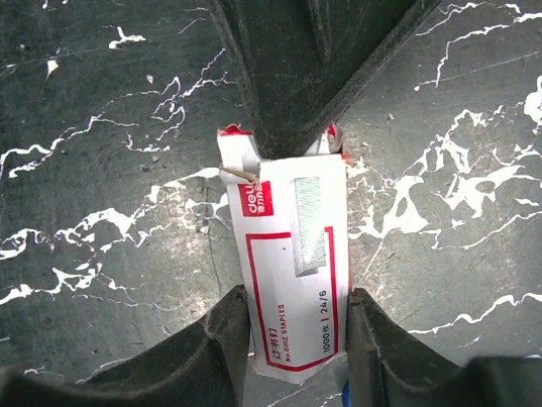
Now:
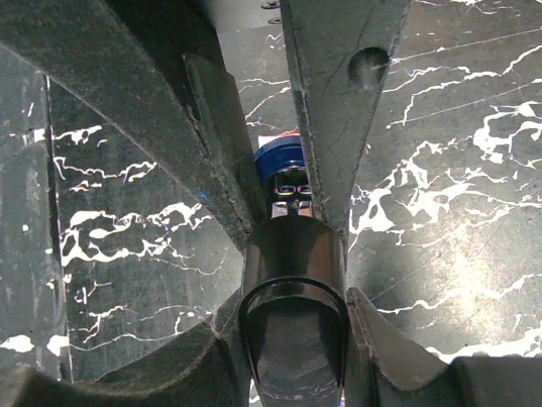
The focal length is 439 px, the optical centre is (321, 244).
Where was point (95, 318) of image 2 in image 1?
out of view
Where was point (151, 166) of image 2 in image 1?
[48, 151]
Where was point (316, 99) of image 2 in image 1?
moved
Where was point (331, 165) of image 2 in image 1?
moved
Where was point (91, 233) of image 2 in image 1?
out of view
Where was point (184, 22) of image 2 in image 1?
moved
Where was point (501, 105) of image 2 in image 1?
out of view
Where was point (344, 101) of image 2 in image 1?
moved
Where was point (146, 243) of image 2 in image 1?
[61, 274]
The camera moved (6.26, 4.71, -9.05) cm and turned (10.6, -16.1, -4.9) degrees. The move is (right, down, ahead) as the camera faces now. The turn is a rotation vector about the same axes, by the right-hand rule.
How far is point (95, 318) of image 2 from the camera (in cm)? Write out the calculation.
Same point in image 1: out of view, so can't triangulate
Depth: about 32.3 cm
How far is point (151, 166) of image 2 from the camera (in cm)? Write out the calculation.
Same point in image 1: (48, 151)
Lens distortion: small
With the camera's turn undone = (48, 151) rotated by (-10.6, 16.1, 4.9) degrees = (205, 225)
Shift in y = 225 - 166 = 59 px
Pixels from centre = 225 - 244 = -19 px
Depth = (focal length * move down - pixels from centre * move ahead) / shift = (439 * 4.71 - (-19) * (-9.05)) / 59 = (2067.69 - 171.95) / 59 = 1895.74 / 59 = 32.1 cm
